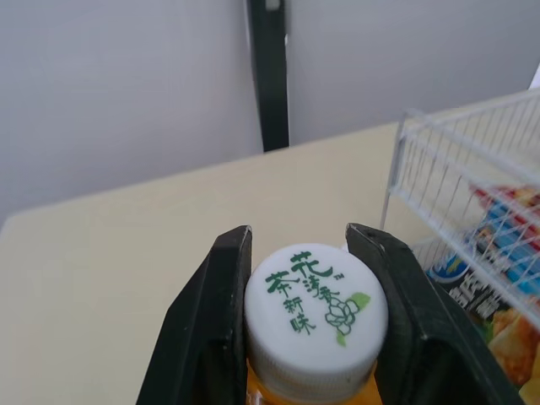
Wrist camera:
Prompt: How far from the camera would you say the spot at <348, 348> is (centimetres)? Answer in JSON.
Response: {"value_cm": 6.1}

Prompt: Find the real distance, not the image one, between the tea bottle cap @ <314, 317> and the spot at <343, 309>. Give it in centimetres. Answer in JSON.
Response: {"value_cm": 0.6}

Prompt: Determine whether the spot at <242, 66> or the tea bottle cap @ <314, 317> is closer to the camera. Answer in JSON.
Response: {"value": "tea bottle cap @ <314, 317>"}

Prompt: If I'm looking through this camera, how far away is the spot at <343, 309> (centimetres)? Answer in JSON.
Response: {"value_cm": 6.7}

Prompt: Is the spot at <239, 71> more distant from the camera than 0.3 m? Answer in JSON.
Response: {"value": true}

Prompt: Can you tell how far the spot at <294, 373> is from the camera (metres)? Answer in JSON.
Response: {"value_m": 0.061}

